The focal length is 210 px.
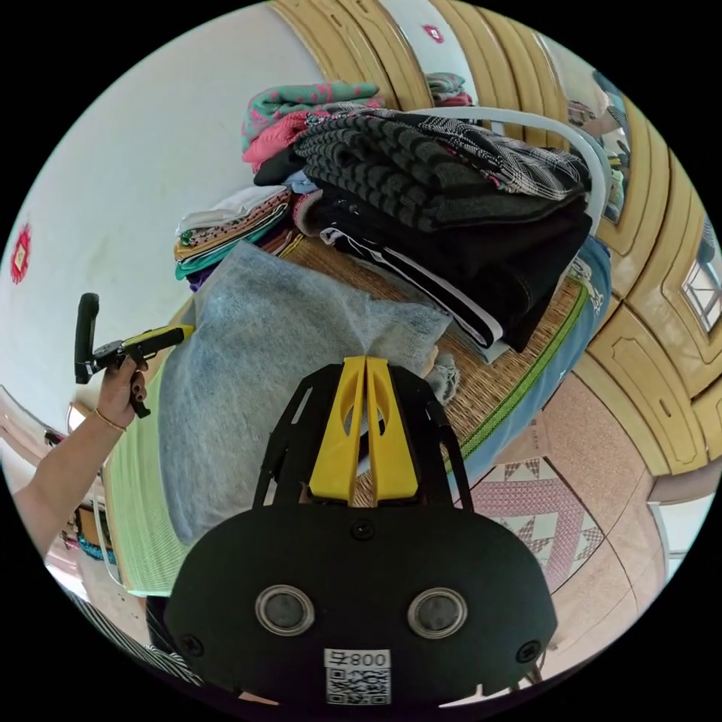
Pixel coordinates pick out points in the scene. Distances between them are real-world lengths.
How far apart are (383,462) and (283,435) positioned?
1.54 inches

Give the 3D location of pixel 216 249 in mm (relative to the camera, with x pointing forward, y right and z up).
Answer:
(347, -317, 255)

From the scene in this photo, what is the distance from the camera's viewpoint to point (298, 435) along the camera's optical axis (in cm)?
7.5

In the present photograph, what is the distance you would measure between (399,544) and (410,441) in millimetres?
38

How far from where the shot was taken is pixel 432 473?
6.4cm

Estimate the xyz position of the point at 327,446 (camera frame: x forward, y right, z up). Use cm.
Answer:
(7.2, -1.3, -2.8)

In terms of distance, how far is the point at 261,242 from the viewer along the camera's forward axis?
424mm

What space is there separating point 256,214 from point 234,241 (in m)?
0.078

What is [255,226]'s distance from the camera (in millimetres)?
376

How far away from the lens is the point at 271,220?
391 mm

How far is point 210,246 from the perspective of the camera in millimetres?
334

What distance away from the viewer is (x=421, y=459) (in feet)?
0.224

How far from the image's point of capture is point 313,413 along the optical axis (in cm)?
8.4

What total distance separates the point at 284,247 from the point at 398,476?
1.901 feet

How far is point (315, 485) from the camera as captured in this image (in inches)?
2.39

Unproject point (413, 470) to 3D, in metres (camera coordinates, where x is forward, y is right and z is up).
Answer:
(0.065, 0.017, -0.034)
